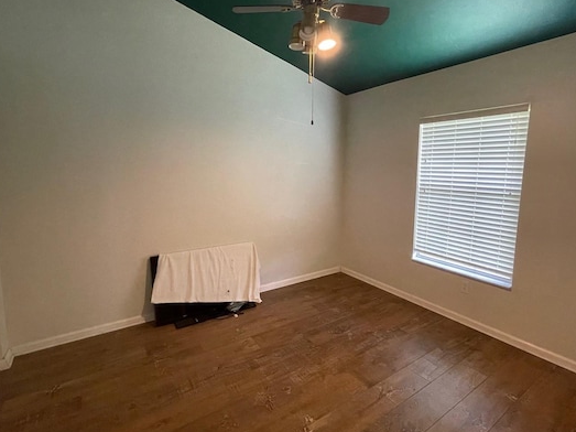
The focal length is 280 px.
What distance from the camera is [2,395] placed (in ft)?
6.09

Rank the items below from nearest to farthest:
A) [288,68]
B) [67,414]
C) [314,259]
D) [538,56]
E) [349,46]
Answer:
1. [67,414]
2. [538,56]
3. [349,46]
4. [288,68]
5. [314,259]

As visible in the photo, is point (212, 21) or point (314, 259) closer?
point (212, 21)

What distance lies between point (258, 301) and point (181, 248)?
98 cm

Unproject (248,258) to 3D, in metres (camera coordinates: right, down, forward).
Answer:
(-0.44, 0.45, 3.11)

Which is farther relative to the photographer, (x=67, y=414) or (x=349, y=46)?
(x=349, y=46)

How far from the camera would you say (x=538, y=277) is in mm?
2269

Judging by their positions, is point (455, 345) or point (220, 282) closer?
point (455, 345)

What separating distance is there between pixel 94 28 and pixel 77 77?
419mm

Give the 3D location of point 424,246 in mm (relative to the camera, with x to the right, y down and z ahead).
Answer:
(1469, 317, 3092)

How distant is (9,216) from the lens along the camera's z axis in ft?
6.72

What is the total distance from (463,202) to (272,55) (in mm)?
2454

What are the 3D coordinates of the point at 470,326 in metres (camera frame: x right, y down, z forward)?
(1.68, 1.01, 2.69)

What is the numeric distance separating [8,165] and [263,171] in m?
2.10

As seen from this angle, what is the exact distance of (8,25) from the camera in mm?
1864

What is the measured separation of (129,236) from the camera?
2522 millimetres

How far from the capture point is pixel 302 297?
10.8ft

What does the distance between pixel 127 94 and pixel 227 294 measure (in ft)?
6.82

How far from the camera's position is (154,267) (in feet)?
8.72

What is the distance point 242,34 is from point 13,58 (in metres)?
1.83

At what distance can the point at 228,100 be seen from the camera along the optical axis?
2792 millimetres

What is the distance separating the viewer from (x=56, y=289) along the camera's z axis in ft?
7.52

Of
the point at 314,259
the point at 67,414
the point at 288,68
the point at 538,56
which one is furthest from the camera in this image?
the point at 314,259
